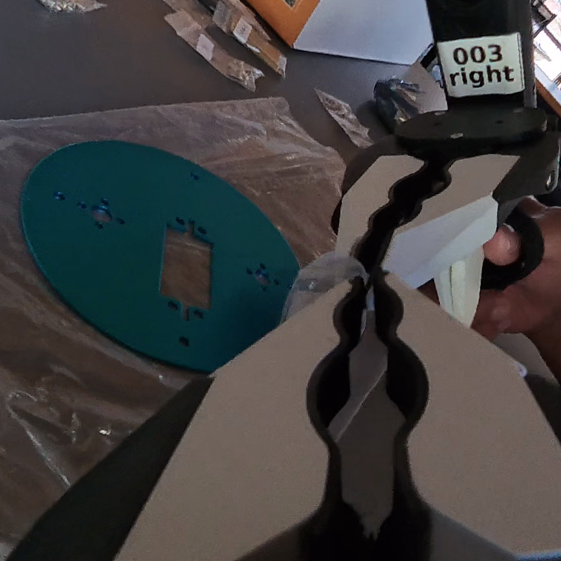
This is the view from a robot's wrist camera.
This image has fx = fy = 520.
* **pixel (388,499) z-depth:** 20 centimeters
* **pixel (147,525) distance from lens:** 7 centimeters
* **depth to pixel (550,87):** 234 centimeters
